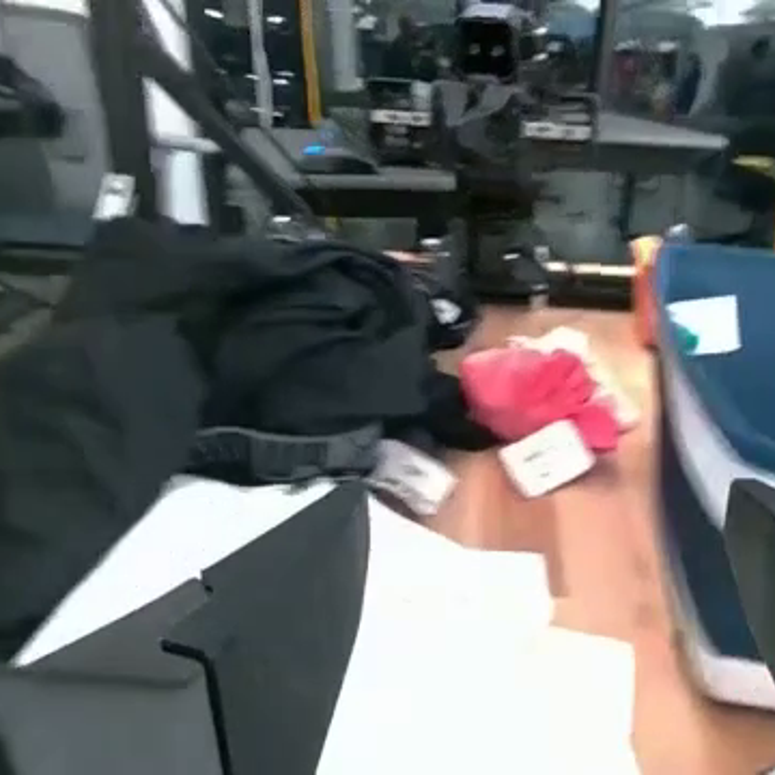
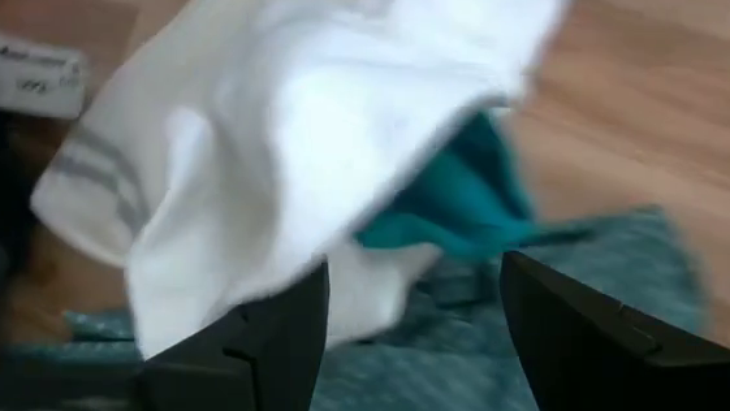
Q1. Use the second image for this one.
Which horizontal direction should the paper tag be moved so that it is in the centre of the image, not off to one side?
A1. right

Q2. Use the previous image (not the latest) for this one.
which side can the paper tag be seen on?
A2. right

